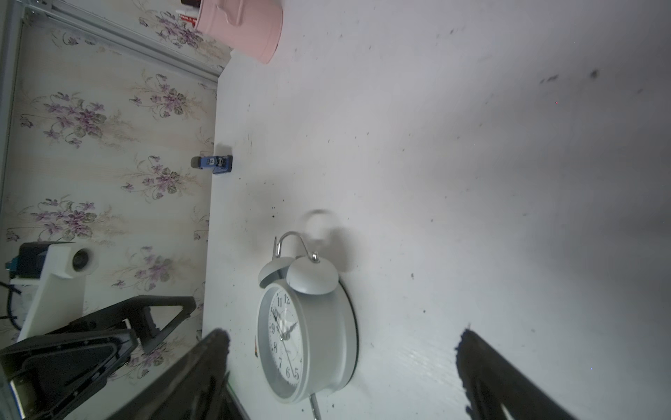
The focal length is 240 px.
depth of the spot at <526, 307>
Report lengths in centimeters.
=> Roughly 12.9cm from the viewpoint.
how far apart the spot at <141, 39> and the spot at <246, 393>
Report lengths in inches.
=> They're about 32.3in apart.
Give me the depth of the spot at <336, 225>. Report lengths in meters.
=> The camera is 0.249m from the spot at <336, 225>.
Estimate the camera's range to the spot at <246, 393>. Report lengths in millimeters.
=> The depth is 391mm.
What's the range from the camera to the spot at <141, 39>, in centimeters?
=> Approximately 61.4cm.
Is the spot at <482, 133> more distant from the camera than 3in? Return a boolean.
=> true
